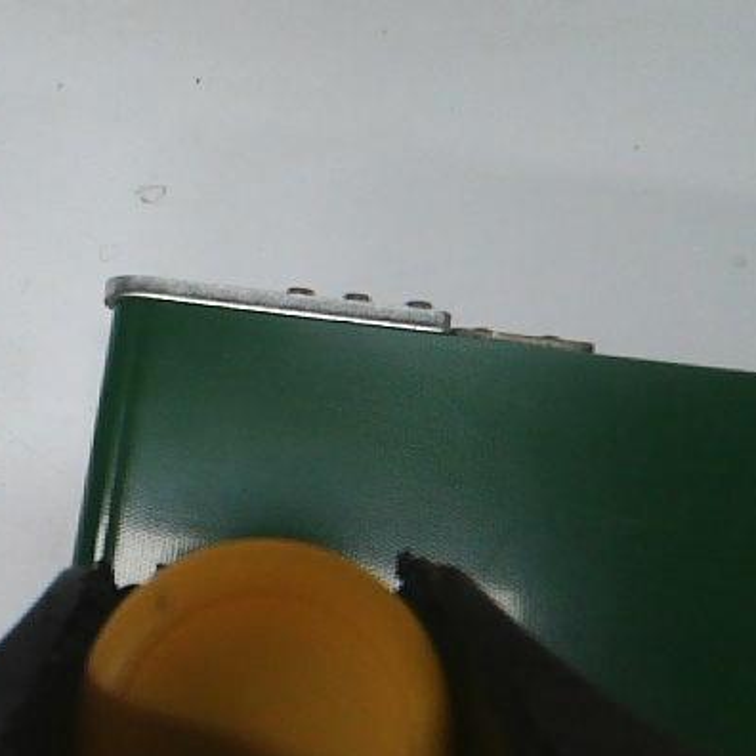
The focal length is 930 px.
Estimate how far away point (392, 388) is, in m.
0.214
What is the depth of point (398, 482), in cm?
21.0
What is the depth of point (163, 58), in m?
0.304
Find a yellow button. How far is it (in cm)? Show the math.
Pixel: (264, 705)
Edges: (81, 728), (451, 728)
Size in pixels = 451 - 81 = 370 px
Physical size ≈ 3.9 cm
Distance from the camera = focal length * physical size / size in pixels = 930 * 3.9 / 370 = 9.8 cm
